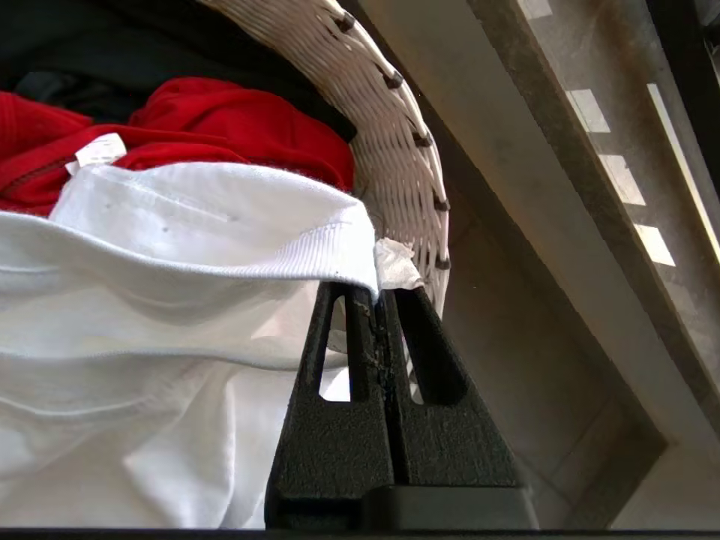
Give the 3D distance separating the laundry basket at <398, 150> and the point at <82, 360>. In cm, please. Straight line: 21.7 cm.
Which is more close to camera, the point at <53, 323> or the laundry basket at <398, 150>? Closer: the point at <53, 323>
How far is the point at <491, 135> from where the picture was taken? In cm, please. I'd estimate 55.1 cm.
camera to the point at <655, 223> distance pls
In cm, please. I'd estimate 51.7 cm.
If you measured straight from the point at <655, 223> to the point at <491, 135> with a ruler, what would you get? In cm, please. Best guess: 19.0 cm.
